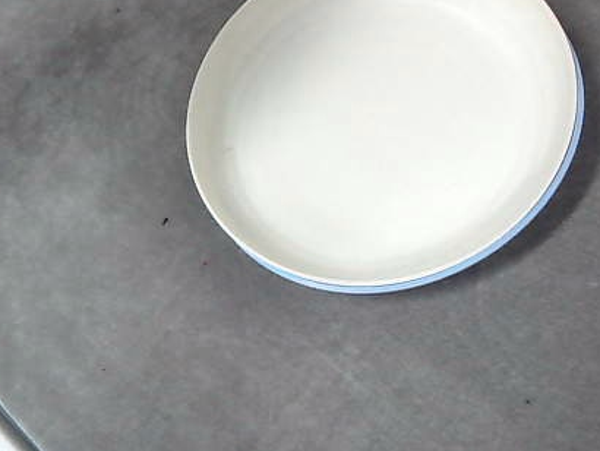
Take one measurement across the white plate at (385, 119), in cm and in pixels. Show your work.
True span ≈ 20.5 cm
Edges: (188, 132), (578, 132)
Span in pixels = 578 - 188 = 390 px
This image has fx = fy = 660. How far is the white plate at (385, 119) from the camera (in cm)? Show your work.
Distance = focal length * true span / span in pixels = 660 * 20.5 / 390 = 34.7 cm
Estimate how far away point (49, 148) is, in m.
0.458
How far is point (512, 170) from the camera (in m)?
0.336
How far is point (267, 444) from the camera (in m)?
0.344
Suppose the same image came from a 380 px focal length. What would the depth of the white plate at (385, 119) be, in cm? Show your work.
Distance = focal length * true span / span in pixels = 380 * 20.5 / 390 = 20.0 cm
